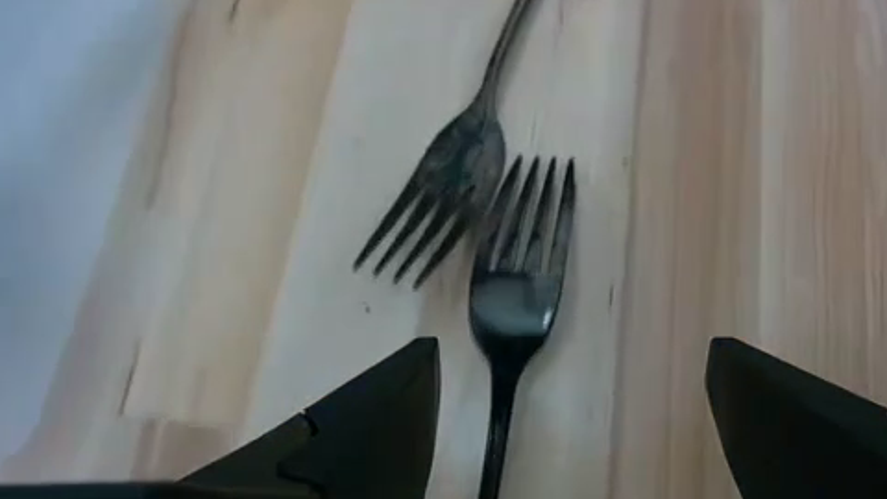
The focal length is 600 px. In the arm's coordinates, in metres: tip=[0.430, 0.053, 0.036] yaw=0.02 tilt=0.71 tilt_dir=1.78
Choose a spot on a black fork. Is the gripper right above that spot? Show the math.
Black fork: pixel (516, 292)
Going straight down, the gripper lands at: (588, 394)
Gap right in the image ≈ -0.017 m
Gap up in the image ≈ 0.024 m
Image right, in the arm's axes = (cos(yaw), sin(yaw)) = (cos(0.02), sin(0.02)) = (1.000, 0.020)
Image up, in the arm's axes = (-sin(yaw), cos(yaw)) = (-0.020, 1.000)
Move = gap right * image right + gap up * image up = -0.017 * (1.000, 0.020) + 0.024 * (-0.020, 1.000) = (-0.017, 0.024) m
Target = tip + move = (0.430, 0.053) + (-0.017, 0.024) = (0.413, 0.077) m
Distance to move = sqrt((-0.017)^2 + 0.024^2) = 0.029 m
Lined up (within 0.02 m)? 0.029 >= 0.02, so no
